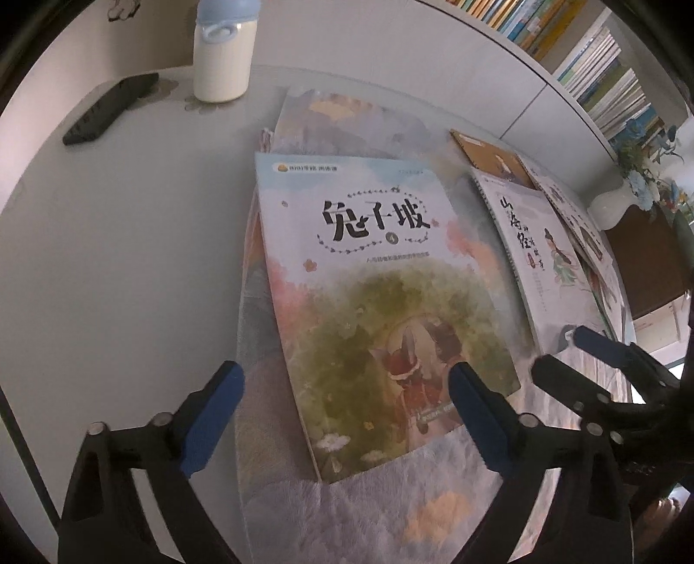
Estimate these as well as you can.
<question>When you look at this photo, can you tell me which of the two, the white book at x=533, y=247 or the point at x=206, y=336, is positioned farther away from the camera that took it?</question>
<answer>The white book at x=533, y=247 is further away.</answer>
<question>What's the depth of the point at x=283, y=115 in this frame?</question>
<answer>About 22.4 cm.</answer>
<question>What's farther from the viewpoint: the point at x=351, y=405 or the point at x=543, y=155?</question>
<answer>The point at x=543, y=155, by depth.</answer>
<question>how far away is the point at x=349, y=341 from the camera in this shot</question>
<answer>Somewhere near 14.7 cm.</answer>
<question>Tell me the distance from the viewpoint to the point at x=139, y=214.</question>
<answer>Close to 14.8 cm.</answer>
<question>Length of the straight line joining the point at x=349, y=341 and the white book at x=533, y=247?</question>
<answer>About 23.7 cm, straight-line.</answer>
